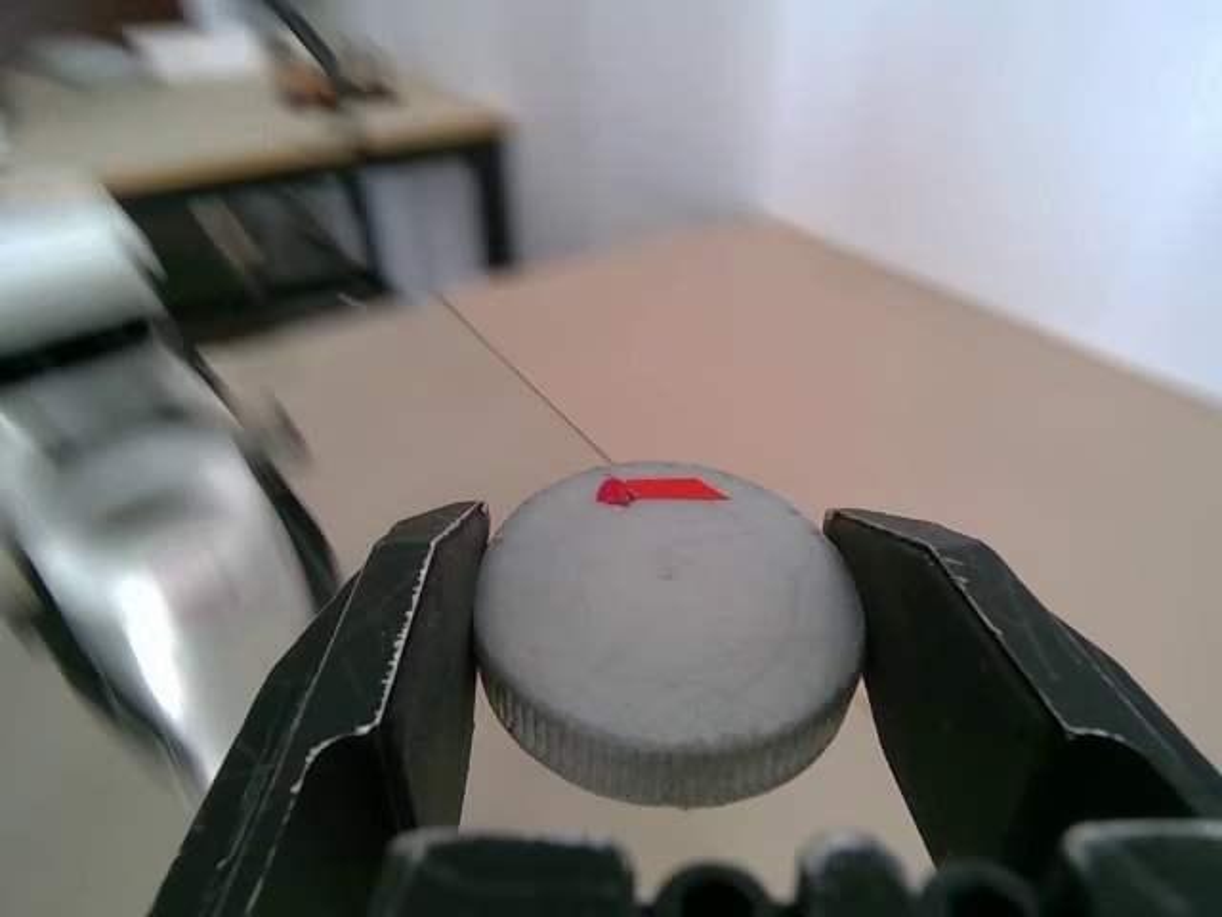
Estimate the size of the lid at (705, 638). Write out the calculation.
True span ≈ 4.3 cm
Opposite edges: (474, 613), (861, 656)
Span in pixels = √((861 - 474)² + (656 - 613)²) = 389 px
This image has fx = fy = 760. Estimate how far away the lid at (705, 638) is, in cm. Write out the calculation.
Depth = focal length × true span / span in pixels = 760 × 4.3 / 389 = 8.4 cm
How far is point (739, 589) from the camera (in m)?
0.09
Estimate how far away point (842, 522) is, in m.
0.10
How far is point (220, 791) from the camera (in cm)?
5.7
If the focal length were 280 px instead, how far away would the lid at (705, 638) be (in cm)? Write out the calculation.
Depth = focal length × true span / span in pixels = 280 × 4.3 / 389 = 3.1 cm
